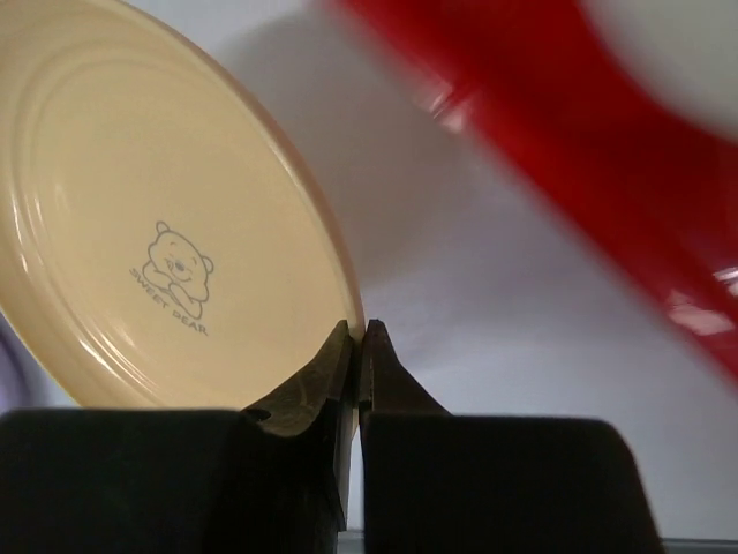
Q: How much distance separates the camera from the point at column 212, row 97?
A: 0.133 meters
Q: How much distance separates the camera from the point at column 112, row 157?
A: 0.163 meters
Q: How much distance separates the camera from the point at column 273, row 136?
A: 0.124 meters
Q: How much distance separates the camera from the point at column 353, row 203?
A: 0.238 meters
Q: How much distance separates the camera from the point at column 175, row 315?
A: 0.186 meters
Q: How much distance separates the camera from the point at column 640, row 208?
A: 0.199 meters
